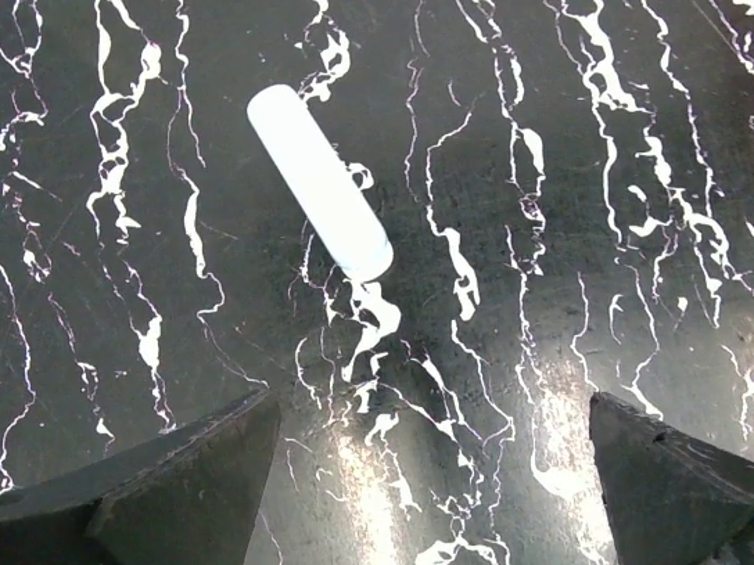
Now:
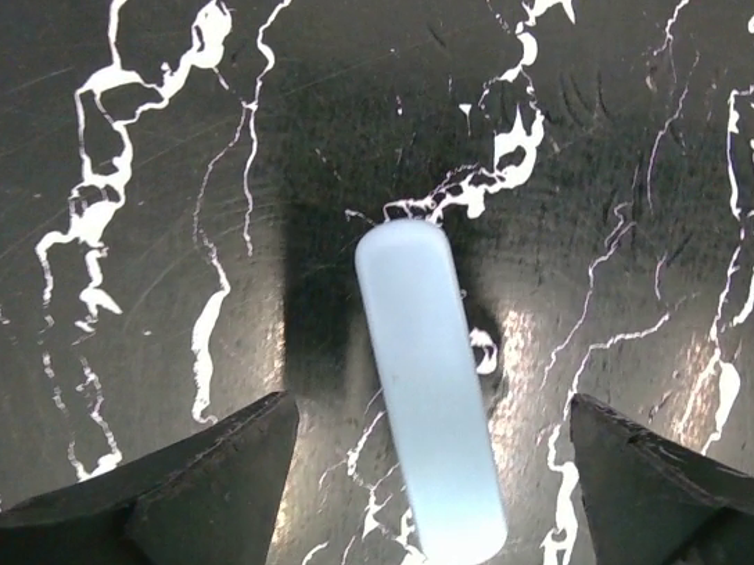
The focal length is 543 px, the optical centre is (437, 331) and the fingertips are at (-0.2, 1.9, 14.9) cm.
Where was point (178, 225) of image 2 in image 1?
[160, 165]
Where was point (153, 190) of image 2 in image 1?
[141, 151]
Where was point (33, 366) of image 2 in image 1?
[99, 275]
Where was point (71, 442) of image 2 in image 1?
[131, 318]
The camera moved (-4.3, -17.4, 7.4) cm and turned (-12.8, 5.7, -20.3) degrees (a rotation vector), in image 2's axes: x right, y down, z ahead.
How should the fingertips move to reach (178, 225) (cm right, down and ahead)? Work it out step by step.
Match in image 1: (160, 165)
Lens distortion: small
Without the rotation = (160, 165) rotated by (12.8, -5.7, 20.3) degrees = (162, -110)
Shift in y = -110 - 225 = -335 px
Pixels from centre = -110 - 331 = -441 px
Depth = (focal length * move down - pixels from centre * move ahead) / shift = (543 * (-17.4) - (-441) * 7.4) / (-335) = (-9448.2 - (-3263.4)) / (-335) = -6184.8 / (-335) = 18.5 cm
Right of the camera = (x - centre x) * depth / focal length = (178 - 437) * 18.5 / 543 = -8.8 cm
Down from the camera = (y - centre y) * depth / focal length = (225 - 331) * 18.5 / 543 = -3.6 cm
From the fingertips = (right, down, depth) - fingertips = (-8.8, -3.6, 18.5) - (-0.2, 1.9, 14.9) = (-8.6, -5.5, 3.6) cm
Between the fingers? no
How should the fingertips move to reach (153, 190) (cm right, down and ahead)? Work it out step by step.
Match in image 1: (141, 151)
Lens distortion: small
Without the rotation = (141, 151) rotated by (12.8, -5.7, 20.3) degrees = (144, -138)
Shift in y = -138 - 190 = -328 px
Pixels from centre = -138 - 331 = -469 px
Depth = (focal length * move down - pixels from centre * move ahead) / shift = (543 * (-17.4) - (-469) * 7.4) / (-328) = (-9448.2 - (-3470.6)) / (-328) = -5977.6 / (-328) = 18.2 cm
Right of the camera = (x - centre x) * depth / focal length = (153 - 437) * 18.2 / 543 = -9.5 cm
Down from the camera = (y - centre y) * depth / focal length = (190 - 331) * 18.2 / 543 = -4.7 cm
From the fingertips = (right, down, depth) - fingertips = (-9.5, -4.7, 18.2) - (-0.2, 1.9, 14.9) = (-9.3, -6.6, 3.3) cm
Between the fingers? no
